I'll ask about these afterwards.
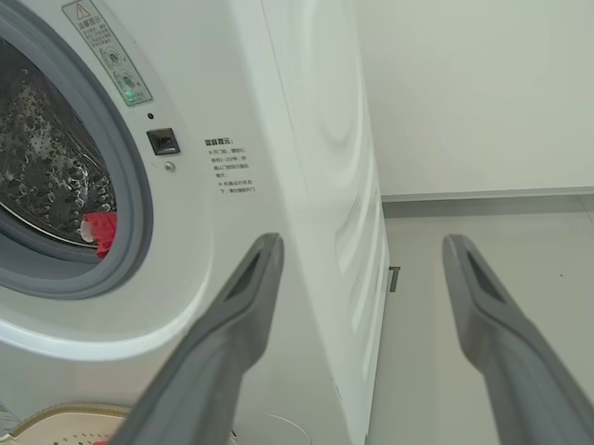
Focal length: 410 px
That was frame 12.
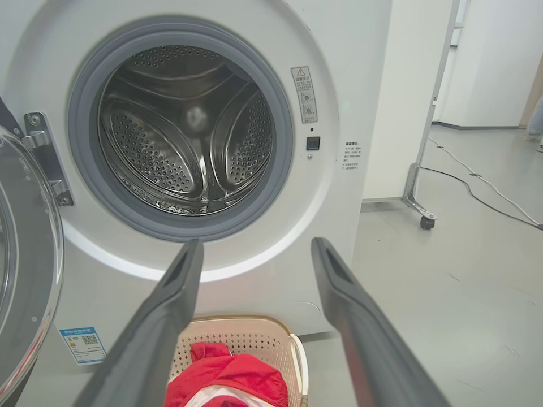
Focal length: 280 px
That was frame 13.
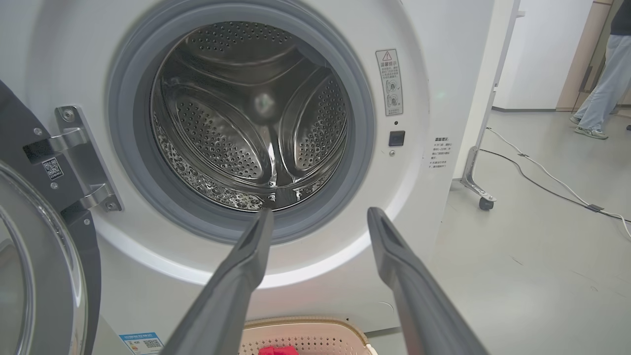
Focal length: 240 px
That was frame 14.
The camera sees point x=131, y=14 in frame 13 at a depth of 29.0 cm.
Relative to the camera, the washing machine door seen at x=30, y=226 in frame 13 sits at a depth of 24.8 cm.
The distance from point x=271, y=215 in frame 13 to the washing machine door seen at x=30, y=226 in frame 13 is 30.9 cm.
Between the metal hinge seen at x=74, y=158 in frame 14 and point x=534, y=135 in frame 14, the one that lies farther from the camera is point x=534, y=135 in frame 14.
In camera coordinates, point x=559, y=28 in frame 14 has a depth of 206.0 cm.
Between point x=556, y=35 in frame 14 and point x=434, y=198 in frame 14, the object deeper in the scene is point x=556, y=35 in frame 14.
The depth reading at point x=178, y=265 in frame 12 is 37.8 cm.
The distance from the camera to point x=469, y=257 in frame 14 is 70.3 cm.
